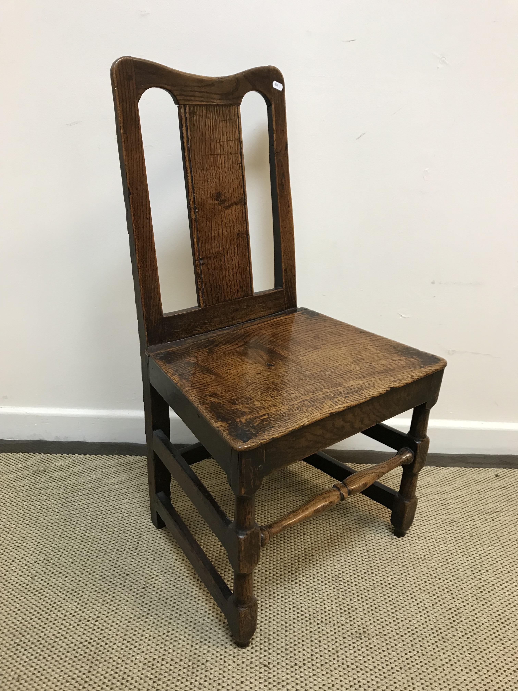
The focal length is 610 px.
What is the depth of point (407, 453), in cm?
120.4
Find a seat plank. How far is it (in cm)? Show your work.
Pixel: (287, 373)
Opposite edges: (175, 383), (444, 361)
Size in pixels = √((444 - 175)² + (383 - 361)²) = 270 px
True size ≈ 47.0 cm
Depth = focal length × true size / size in pixels = 610 × 47.0 / 270 = 106.2 cm
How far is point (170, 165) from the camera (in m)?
1.315
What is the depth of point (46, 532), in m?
1.304
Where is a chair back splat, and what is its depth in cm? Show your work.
Pixel: (206, 198)
Opposite edges: (194, 76), (219, 327)
Size in pixels = √((219 - 194)² + (327 - 76)²) = 252 px
True size ≈ 47.4 cm
Depth = focal length × true size / size in pixels = 610 × 47.4 / 252 = 114.7 cm
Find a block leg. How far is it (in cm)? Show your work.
Pixel: (155, 462)
Opposite edges: (145, 357), (160, 527)
Size in pixels = √((160 - 145)² + (527 - 357)²) = 171 px
True size ≈ 33.7 cm
Depth = focal length × true size / size in pixels = 610 × 33.7 / 171 = 120.2 cm
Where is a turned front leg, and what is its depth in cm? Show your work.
Pixel: (244, 576)
Opposite edges: (242, 647), (246, 497)
Size in pixels = √((246 - 242)² + (647 - 497)²) = 150 px
True size ≈ 25.0 cm
Depth = focal length × true size / size in pixels = 610 × 25.0 / 150 = 101.7 cm
